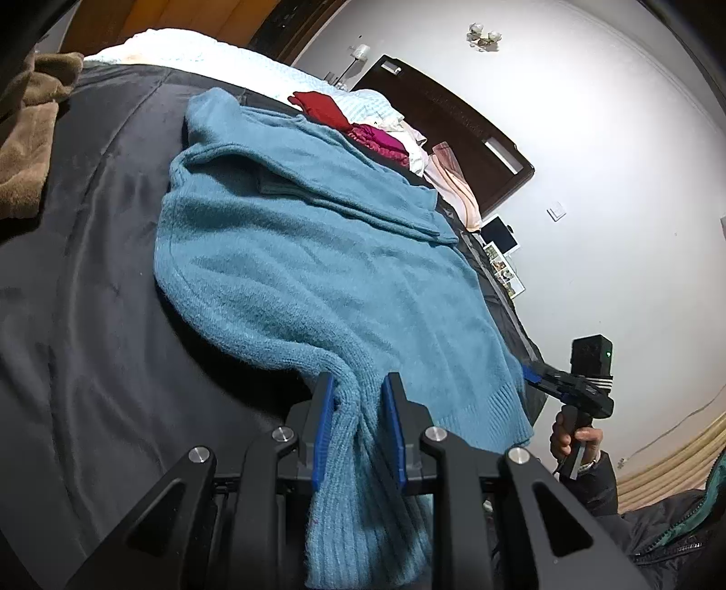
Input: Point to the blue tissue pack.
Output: The camera can't see the blue tissue pack from here.
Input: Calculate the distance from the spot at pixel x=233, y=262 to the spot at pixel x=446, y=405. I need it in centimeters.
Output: 21.3 cm
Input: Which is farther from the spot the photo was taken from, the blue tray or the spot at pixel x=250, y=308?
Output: This image doesn't seem to have a blue tray in it.
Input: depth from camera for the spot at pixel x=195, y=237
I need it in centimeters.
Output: 17.0 cm
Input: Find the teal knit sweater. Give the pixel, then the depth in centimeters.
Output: x=327, y=282, 23.2 cm
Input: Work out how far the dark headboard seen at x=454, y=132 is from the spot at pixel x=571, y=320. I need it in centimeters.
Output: 136.8 cm
